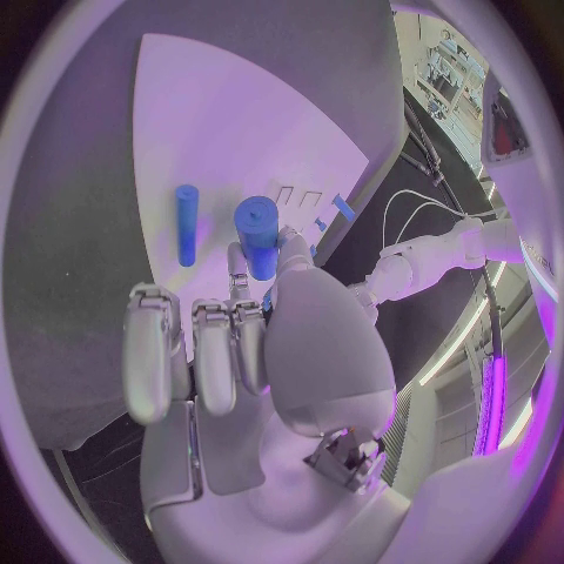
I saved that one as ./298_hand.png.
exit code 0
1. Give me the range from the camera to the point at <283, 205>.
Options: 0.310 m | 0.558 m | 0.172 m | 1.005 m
0.172 m
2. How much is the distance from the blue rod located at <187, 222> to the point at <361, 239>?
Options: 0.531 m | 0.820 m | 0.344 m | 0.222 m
0.820 m
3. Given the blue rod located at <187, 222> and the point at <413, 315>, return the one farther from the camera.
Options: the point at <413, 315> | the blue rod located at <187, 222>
the point at <413, 315>
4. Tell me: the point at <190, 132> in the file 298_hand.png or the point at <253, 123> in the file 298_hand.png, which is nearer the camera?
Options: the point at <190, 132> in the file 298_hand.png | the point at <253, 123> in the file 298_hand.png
the point at <190, 132> in the file 298_hand.png
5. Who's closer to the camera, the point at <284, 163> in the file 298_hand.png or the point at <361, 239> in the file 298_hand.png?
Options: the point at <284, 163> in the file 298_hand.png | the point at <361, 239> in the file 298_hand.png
the point at <284, 163> in the file 298_hand.png
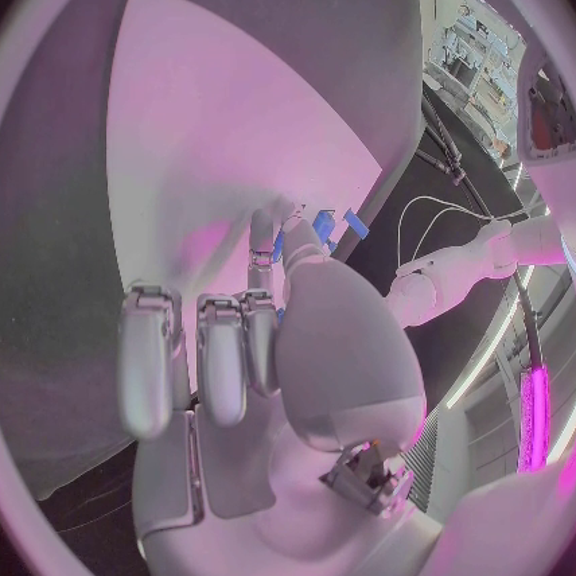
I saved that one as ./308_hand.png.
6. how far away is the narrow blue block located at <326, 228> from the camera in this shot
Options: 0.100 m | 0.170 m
0.170 m
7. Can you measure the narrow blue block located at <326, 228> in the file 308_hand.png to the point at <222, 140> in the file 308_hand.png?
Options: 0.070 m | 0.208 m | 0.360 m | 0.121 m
0.121 m
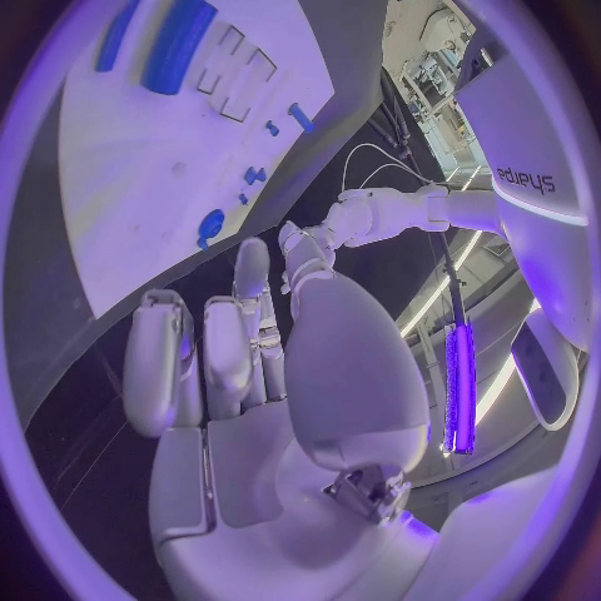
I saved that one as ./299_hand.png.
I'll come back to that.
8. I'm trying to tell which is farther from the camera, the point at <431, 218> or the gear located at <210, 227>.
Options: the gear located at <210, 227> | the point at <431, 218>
the point at <431, 218>
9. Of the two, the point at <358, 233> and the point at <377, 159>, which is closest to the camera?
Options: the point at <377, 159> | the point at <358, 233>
the point at <358, 233>
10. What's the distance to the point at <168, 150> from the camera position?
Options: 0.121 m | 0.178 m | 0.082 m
0.121 m
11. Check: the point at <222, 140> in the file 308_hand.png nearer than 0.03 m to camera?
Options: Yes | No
No
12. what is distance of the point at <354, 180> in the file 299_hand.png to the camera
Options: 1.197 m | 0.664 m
0.664 m
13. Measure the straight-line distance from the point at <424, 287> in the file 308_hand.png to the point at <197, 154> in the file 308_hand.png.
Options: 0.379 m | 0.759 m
0.379 m
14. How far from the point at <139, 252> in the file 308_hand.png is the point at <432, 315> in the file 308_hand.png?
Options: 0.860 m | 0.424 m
0.424 m
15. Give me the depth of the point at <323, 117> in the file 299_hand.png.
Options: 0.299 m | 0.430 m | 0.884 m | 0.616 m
0.299 m
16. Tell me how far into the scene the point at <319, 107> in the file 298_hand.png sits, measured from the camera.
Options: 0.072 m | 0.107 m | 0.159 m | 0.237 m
0.107 m
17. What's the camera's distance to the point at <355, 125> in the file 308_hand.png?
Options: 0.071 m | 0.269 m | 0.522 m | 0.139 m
0.139 m
